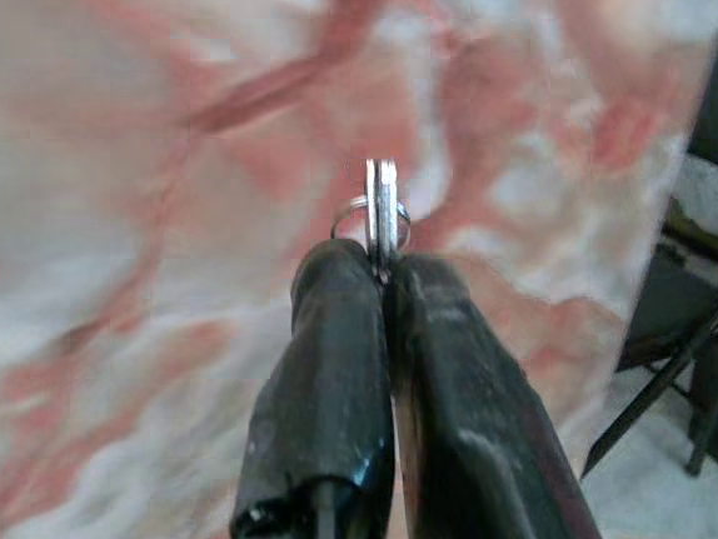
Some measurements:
What distance is the surface at 602,339 from the camera at? (in millimetres) Number only. -> 310
Distance of the surface at 65,364 from the lens? (in millimetres) Number only. -> 166
Would you say the surface at 199,171 or the surface at 538,314 is farther from the camera? -> surface at 538,314
how far is it the surface at 65,364 to the surface at 538,314
(in millimetres) Number only. -> 220
Tell me if the surface at 358,59 is beyond 100 mm from the camera. Answer yes or no. -> yes
Estimate the camera's range to the surface at 148,73. (in millimetres) Number only. -> 137
For the log: distance between the surface at 148,73 and the surface at 199,171? (in millimetres) Number only. -> 32
